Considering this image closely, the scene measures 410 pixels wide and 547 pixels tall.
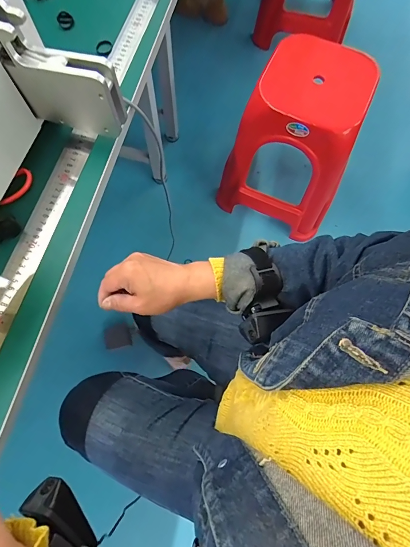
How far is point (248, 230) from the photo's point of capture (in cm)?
130.7

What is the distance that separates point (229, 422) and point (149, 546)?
1.697ft

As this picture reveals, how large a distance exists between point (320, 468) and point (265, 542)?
5.2cm

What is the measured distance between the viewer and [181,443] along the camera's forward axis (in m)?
0.47

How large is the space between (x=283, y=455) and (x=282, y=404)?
33 millimetres

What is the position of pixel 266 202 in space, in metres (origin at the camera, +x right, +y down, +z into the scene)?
(0.214, -0.246, 1.124)

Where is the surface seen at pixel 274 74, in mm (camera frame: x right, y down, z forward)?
(176, -502, 817)

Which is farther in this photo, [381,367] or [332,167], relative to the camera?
[332,167]

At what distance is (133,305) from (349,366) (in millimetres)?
236

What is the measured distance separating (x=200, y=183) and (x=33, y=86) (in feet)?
3.15

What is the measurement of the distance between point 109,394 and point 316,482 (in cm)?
39.2

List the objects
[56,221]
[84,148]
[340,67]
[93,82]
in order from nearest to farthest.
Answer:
[93,82] < [56,221] < [84,148] < [340,67]

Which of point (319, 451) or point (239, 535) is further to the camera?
point (319, 451)

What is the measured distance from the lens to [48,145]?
0.46 m

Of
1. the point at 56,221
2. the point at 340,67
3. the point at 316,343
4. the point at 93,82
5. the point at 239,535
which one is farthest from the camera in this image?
the point at 340,67

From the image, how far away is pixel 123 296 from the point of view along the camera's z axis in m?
0.36

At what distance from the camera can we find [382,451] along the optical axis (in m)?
0.17

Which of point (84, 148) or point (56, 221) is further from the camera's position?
point (84, 148)

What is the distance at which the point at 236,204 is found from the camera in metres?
1.21

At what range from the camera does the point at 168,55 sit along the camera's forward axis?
3.480ft

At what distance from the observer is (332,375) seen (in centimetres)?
19.2

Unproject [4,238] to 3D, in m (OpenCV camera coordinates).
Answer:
(-0.251, -0.044, 0.404)

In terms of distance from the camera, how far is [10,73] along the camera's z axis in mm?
369
